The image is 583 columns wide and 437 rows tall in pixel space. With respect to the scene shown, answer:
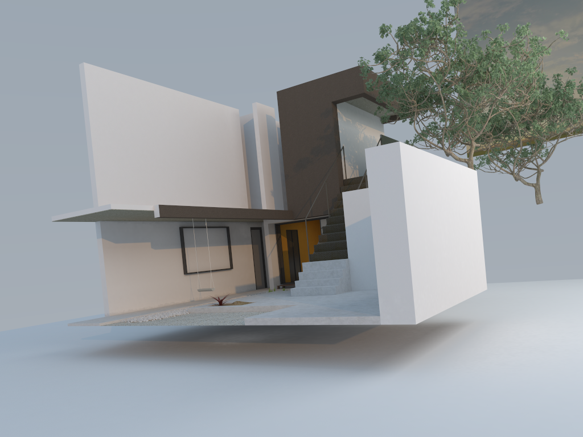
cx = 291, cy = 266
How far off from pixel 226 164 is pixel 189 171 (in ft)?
5.48

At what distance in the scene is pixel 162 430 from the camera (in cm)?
520

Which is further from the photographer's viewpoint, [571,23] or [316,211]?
[571,23]

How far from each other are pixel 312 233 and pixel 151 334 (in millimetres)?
7089

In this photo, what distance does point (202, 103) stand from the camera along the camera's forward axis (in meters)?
14.7

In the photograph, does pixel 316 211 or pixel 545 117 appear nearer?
pixel 316 211

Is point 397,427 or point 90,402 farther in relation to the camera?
point 90,402

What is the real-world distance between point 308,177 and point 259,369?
7.89 metres

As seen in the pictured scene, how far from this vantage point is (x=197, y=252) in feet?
46.0

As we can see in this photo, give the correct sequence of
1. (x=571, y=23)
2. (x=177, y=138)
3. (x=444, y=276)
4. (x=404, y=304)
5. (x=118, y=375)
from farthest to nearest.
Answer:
(x=571, y=23), (x=177, y=138), (x=118, y=375), (x=444, y=276), (x=404, y=304)

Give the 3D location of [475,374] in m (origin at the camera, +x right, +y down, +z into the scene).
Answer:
(2.28, 1.34, 6.22)

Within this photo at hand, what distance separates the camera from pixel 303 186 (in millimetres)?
14410

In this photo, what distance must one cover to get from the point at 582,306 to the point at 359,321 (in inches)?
256

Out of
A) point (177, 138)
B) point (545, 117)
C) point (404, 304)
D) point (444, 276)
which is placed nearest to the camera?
point (404, 304)

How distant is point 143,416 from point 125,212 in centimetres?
561

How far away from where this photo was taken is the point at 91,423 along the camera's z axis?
5.70 m

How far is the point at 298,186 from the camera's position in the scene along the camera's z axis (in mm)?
14498

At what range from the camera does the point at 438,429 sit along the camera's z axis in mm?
4503

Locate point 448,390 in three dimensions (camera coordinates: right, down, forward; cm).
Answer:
(177, 140, 566)

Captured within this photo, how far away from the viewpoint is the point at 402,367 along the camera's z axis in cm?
689

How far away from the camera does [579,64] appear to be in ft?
66.3

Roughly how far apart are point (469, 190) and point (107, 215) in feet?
23.9

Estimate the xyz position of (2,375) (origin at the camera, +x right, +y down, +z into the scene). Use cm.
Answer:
(-525, 200, 914)
